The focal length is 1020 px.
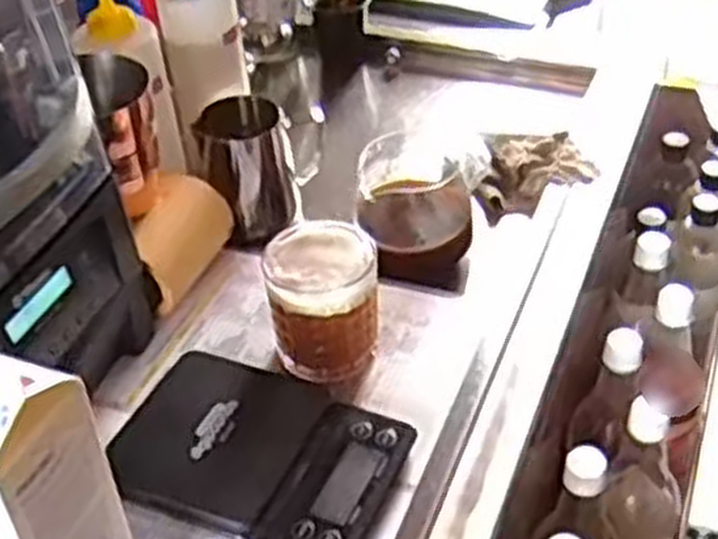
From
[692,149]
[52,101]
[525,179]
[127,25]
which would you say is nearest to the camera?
[52,101]

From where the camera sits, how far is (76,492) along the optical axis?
21.40 inches

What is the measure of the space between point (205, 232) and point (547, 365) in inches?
11.65

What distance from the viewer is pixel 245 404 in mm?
729

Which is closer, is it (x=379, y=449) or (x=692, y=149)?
(x=379, y=449)

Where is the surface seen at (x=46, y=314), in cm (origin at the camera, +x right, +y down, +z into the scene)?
(-20.6, 3.0, 69.0)

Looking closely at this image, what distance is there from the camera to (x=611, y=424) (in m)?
0.88

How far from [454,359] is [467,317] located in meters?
0.05

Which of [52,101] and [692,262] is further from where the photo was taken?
[692,262]

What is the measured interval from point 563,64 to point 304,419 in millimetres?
555

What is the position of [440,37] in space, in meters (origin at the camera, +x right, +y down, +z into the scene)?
(0.092, -0.264, 1.156)

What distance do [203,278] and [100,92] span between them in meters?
0.17

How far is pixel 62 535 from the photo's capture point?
53.8 cm

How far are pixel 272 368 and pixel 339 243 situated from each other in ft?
0.37

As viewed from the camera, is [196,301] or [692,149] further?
[692,149]

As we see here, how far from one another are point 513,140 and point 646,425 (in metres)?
0.35

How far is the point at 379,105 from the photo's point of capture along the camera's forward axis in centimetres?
118.6

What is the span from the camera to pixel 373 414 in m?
0.73

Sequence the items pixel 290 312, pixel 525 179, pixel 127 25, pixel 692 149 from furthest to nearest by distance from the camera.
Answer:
1. pixel 692 149
2. pixel 525 179
3. pixel 127 25
4. pixel 290 312

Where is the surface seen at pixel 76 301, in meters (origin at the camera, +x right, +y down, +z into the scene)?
(-0.195, 0.022, 0.720)

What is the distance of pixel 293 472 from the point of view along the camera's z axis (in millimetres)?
696

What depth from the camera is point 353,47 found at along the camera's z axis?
3.786ft

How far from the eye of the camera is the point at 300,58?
3.931 feet
